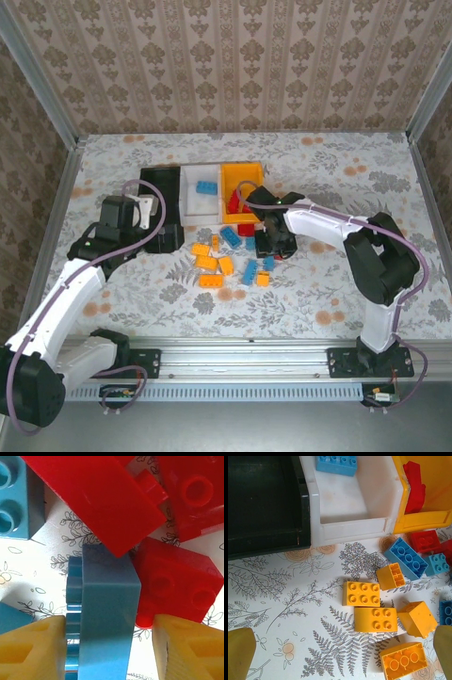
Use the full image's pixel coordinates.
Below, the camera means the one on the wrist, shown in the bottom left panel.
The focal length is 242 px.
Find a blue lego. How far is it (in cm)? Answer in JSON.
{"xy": [104, 582], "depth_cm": 7.7}
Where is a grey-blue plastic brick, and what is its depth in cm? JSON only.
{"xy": [105, 613], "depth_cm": 8.0}
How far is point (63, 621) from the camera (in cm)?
8.6
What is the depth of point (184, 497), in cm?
7.3
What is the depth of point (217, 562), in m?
0.107
